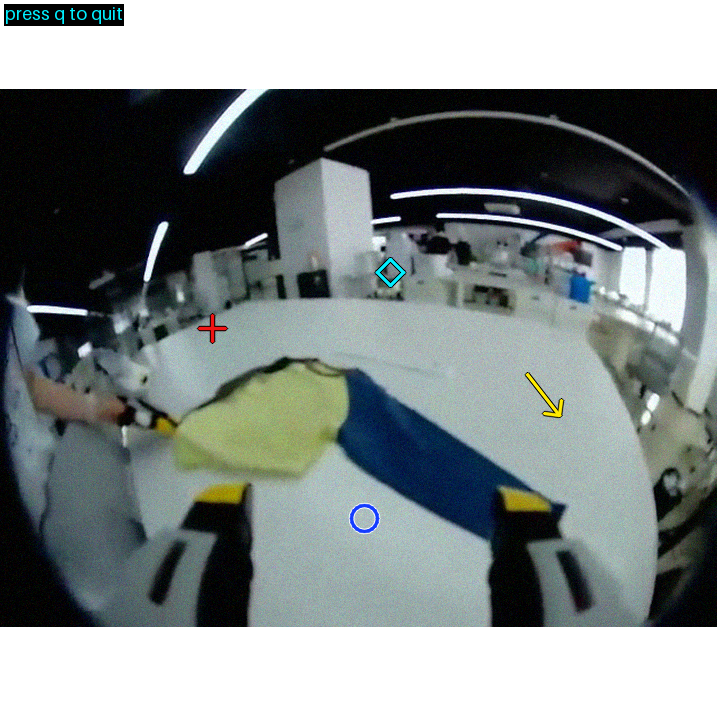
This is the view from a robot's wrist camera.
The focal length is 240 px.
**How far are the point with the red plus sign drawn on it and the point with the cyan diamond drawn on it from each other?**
Around 77.4 inches.

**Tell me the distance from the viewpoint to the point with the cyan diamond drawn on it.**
Around 96.1 inches.

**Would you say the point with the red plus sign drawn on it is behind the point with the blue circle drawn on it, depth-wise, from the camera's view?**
Yep.

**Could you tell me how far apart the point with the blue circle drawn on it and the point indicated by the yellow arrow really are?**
Around 14.0 inches.

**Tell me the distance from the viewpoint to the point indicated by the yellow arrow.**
Around 12.0 inches.

